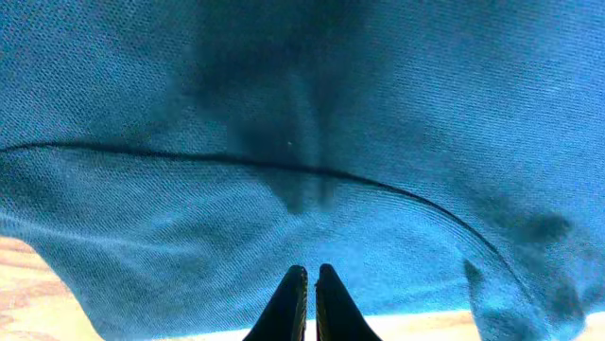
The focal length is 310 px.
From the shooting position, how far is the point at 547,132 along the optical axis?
0.114 m

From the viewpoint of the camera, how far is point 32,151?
3.98 inches

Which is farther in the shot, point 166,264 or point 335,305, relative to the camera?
point 166,264

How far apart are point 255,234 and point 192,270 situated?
0.105ft

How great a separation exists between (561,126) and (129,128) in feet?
0.505

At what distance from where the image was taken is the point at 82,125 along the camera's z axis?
0.327ft

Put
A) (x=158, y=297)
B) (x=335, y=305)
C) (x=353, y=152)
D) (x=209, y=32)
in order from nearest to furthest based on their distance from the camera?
(x=335, y=305) < (x=209, y=32) < (x=353, y=152) < (x=158, y=297)

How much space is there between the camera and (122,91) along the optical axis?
9.6cm

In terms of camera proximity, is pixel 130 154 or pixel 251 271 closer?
pixel 130 154

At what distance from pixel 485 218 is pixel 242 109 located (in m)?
0.107

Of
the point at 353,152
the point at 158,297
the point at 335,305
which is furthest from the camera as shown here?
the point at 158,297

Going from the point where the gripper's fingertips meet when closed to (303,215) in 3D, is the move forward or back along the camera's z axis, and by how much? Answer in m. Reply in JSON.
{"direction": "forward", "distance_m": 0.024}

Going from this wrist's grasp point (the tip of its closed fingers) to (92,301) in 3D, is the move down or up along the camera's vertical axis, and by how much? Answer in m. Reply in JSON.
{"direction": "down", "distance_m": 0.022}

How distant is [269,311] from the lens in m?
0.066

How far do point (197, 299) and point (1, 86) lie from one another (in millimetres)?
101

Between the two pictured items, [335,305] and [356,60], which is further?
[356,60]

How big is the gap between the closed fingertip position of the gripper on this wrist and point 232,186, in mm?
40

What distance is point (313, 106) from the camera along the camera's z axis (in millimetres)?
103

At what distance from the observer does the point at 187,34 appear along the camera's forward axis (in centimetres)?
9.0

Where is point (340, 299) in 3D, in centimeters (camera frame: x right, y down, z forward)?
(0.8, 2.9, 6.8)

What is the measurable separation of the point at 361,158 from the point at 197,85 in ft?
0.200

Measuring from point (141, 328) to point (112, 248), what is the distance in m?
0.041

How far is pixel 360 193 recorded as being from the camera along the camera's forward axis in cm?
11.8

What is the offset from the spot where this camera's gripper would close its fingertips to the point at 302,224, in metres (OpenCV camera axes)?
(0.000, -0.013, 0.026)

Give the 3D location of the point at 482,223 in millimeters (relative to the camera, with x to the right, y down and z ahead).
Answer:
(74, 22, 127)

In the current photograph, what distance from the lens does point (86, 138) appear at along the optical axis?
0.101m

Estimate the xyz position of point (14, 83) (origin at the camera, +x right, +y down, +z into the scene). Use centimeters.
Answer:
(-8.7, -2.6, 9.2)
